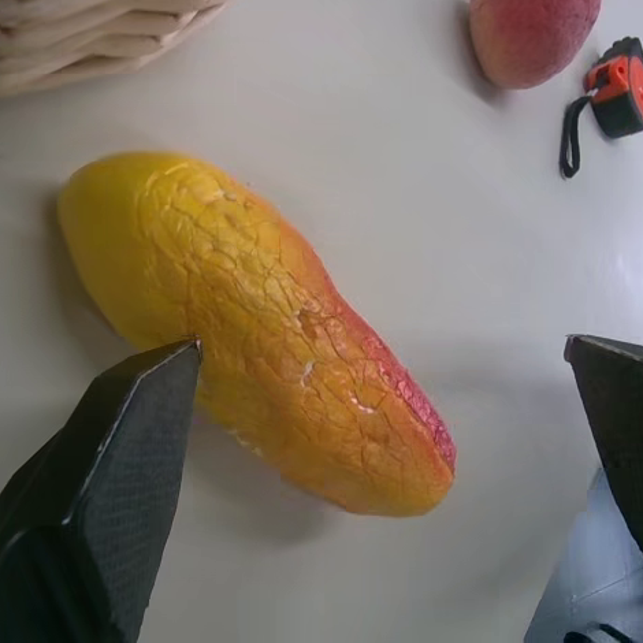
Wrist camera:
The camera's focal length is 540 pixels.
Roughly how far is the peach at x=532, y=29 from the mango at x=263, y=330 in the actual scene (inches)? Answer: Straight line: 9in.
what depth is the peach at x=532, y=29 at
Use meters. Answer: Around 0.25m.
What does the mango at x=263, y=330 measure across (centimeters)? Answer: Close to 4cm.
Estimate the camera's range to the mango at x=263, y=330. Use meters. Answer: Close to 0.11m.
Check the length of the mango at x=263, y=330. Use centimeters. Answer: About 11cm, I think.
